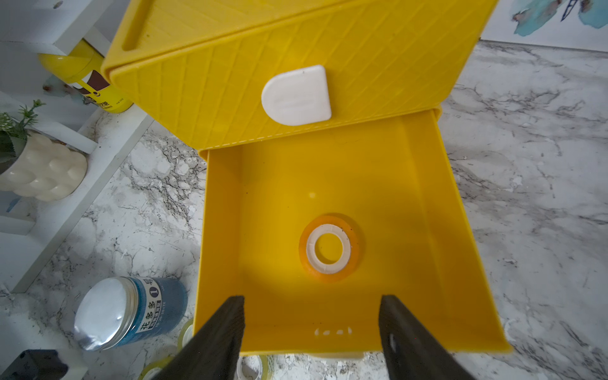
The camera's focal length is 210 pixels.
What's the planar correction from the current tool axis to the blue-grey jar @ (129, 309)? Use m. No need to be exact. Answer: 0.18 metres left / 0.11 metres down.
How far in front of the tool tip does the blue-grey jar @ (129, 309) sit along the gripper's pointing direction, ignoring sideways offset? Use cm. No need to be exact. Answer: 8 centimetres.
